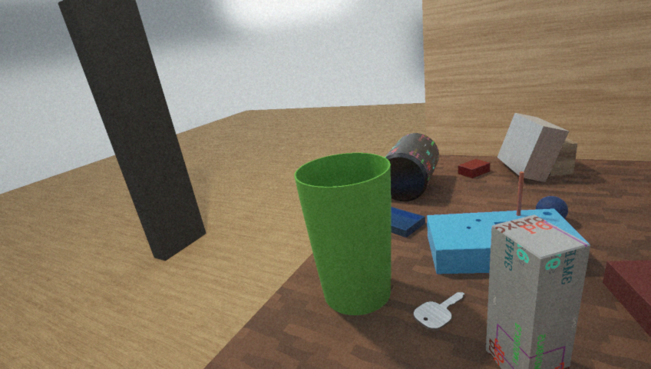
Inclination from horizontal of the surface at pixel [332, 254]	86°
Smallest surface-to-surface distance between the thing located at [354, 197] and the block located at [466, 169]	28 cm
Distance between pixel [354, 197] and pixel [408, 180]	25 cm
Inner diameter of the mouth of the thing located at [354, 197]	8 cm
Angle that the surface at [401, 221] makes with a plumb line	90°
